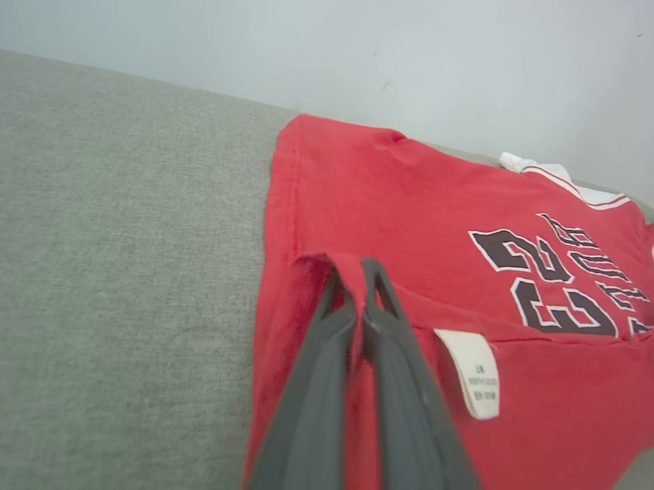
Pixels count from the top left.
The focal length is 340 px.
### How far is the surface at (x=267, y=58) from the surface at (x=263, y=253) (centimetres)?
37.3cm.

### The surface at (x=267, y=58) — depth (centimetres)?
43.4cm.

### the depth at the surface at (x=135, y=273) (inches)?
5.5in.

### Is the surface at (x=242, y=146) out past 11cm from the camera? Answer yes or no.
Yes.

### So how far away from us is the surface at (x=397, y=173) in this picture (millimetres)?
233mm.

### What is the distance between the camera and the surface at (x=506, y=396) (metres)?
0.141m.

